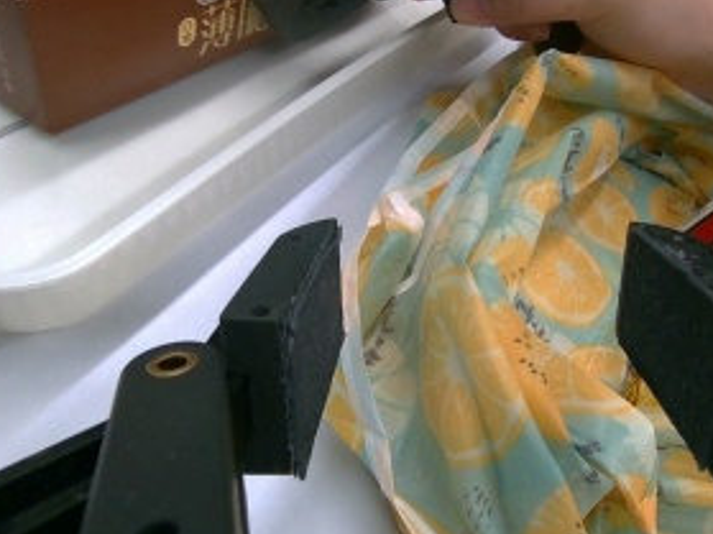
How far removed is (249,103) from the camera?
236mm

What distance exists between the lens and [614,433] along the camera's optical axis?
0.14 m

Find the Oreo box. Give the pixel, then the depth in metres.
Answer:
(103, 26), 0.180 metres

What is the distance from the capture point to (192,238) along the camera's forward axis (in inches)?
7.75

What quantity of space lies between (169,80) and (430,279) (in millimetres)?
137

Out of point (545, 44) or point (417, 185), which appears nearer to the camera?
point (417, 185)

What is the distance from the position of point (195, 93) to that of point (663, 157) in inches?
9.77

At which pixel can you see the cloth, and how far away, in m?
(512, 282), 0.168 m

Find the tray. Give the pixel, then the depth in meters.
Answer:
(77, 267), 0.143 meters

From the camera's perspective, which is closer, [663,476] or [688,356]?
[688,356]

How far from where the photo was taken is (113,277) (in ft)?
0.54

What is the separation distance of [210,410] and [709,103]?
27.6cm

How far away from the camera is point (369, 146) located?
24.5 centimetres

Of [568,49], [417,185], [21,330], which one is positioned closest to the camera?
[21,330]

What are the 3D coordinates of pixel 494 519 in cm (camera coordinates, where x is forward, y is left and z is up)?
(13.5, -3.4, -6.3)

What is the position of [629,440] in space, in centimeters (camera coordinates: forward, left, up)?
(13.7, -7.1, -4.5)

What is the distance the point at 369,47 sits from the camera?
280mm

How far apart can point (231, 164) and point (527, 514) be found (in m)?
0.13

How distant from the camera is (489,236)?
168mm

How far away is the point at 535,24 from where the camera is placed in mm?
231
